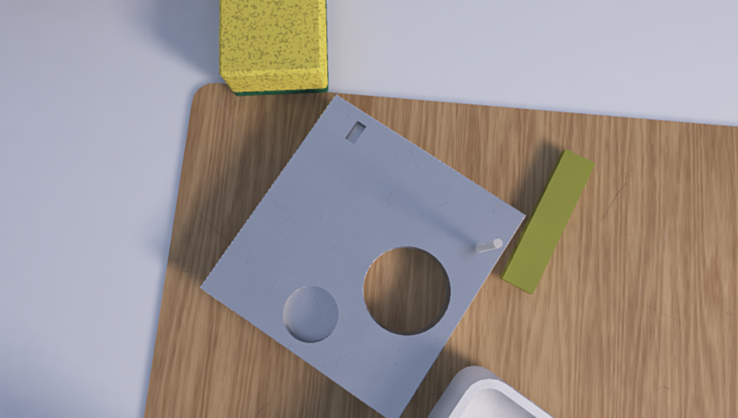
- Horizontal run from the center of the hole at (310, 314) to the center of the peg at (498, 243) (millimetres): 101
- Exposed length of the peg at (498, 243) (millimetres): 42
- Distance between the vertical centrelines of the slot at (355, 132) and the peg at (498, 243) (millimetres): 97
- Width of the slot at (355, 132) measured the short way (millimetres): 7
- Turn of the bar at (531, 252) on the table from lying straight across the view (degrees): 62
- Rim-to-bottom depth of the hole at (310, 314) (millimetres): 9
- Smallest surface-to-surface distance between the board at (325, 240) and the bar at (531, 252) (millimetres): 6
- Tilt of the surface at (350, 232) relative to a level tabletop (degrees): 0
